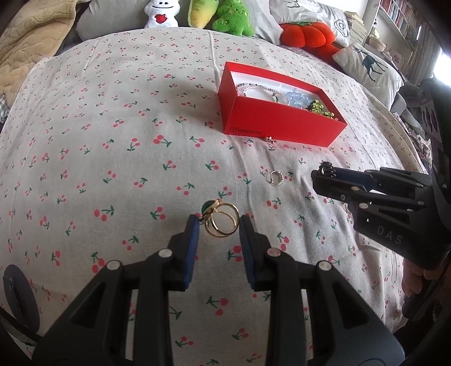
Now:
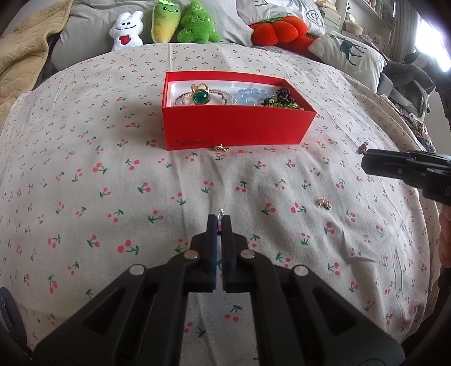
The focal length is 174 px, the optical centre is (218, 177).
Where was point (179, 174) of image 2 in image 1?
[242, 157]
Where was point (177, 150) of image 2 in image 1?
[233, 135]
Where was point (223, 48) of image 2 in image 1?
[261, 45]
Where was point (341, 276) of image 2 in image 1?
[357, 257]
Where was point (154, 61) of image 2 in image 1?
[196, 45]
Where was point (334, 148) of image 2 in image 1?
[353, 156]
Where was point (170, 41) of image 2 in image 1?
[205, 27]
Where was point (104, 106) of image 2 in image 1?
[151, 81]
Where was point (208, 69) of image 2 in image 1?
[248, 63]
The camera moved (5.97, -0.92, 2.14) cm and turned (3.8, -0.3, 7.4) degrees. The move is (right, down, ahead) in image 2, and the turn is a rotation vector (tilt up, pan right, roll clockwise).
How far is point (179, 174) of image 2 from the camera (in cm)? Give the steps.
In image 1: (242, 157)
Lens distortion: small
With the camera's turn undone = (242, 157) rotated by (-3.8, 0.3, -7.4) degrees = (241, 166)
Shift in x = 241 - 179 = 62 px
Pixels from centre = 241 - 218 = 23 px
Depth = (focal length * move right - pixels from centre * move ahead) / shift = (174 * 5.97 - 23 * 2.14) / 62 = (1038.78 - 49.22) / 62 = 989.56 / 62 = 16.0 cm
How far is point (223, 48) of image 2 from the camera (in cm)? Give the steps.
In image 1: (261, 45)
Lens distortion: too large to triangulate
Depth by eye ≈ 36.2 cm
